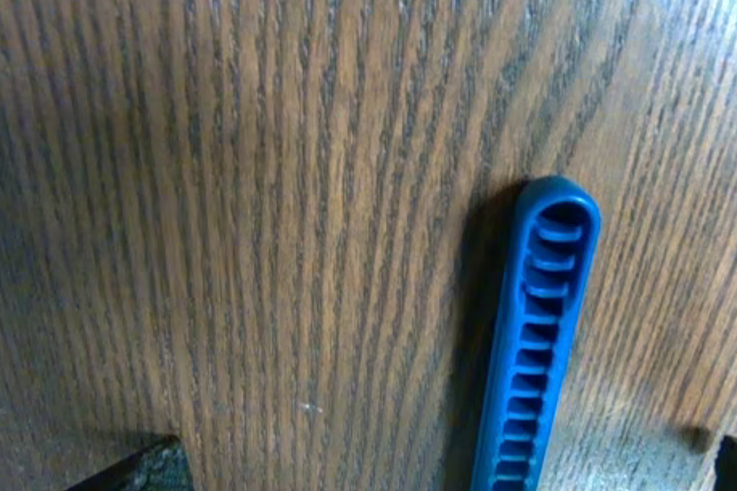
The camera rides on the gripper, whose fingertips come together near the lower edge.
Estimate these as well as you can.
| the blue ridged handle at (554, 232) relative to gripper | 1 inch to the right, 2 inches up, 0 inches back |
